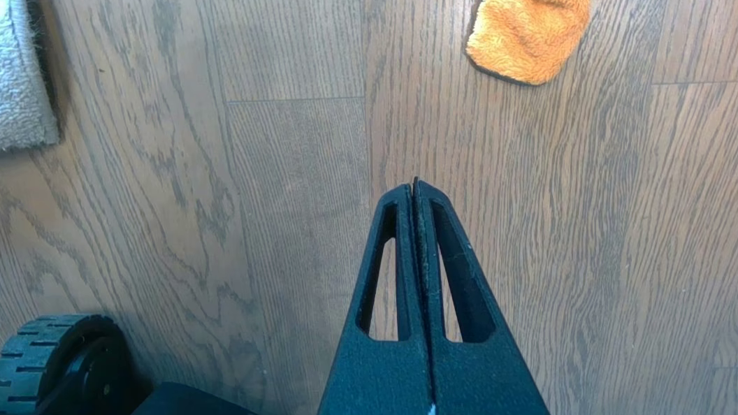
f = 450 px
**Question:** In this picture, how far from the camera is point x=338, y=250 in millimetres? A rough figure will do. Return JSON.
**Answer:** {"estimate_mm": 455}

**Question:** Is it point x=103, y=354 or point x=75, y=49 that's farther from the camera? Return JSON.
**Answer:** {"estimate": "point x=103, y=354"}

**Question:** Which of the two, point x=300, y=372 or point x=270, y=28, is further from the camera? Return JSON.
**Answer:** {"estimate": "point x=300, y=372"}

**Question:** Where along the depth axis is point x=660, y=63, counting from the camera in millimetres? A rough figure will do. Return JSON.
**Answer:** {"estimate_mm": 388}

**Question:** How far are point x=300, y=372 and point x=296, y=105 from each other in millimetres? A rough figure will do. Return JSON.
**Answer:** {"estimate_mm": 300}

